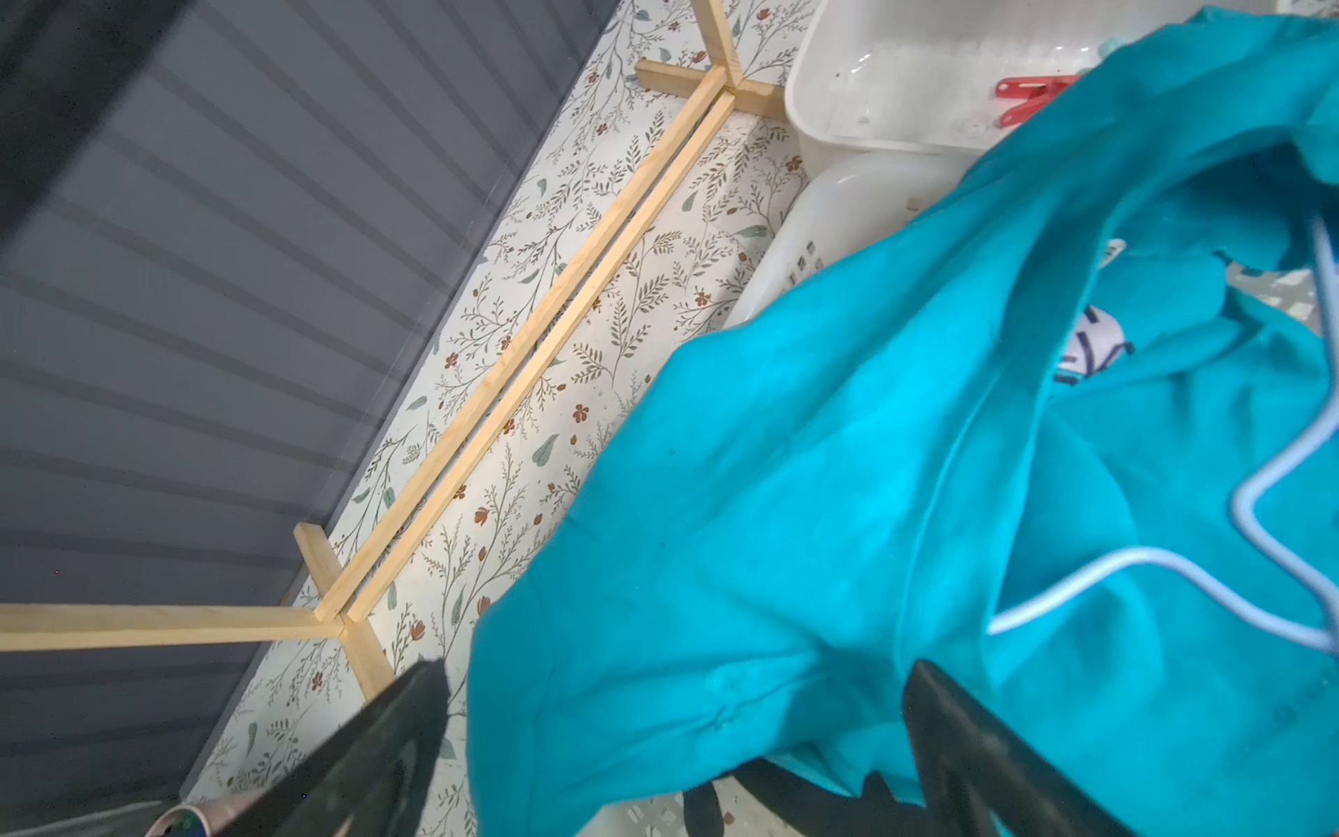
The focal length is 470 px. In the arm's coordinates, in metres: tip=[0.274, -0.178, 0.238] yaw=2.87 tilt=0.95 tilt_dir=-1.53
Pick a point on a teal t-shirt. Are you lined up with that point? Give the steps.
Teal t-shirt: at (832, 472)
Spot straight below the gripper: (725, 673)
Error right in the picture ≈ 0.034 m
Error up in the picture ≈ 0.048 m
Picture right, in the arm's axes = (cos(yaw), sin(yaw)) = (cos(2.87), sin(2.87)) = (-0.963, 0.268)
Picture up, in the arm's axes = (-sin(yaw), cos(yaw)) = (-0.268, -0.963)
Move = error right × picture right + error up × picture up = 0.034 × (-0.963, 0.268) + 0.048 × (-0.268, -0.963) = (-0.046, -0.037) m
New position = tip + move = (0.274, -0.178) + (-0.046, -0.037) = (0.228, -0.215) m
Distance to move = √((-0.046)² + (-0.037)²) = 0.059 m
Lined up (within 0.02 m)? 0.059 ≥ 0.02, so no
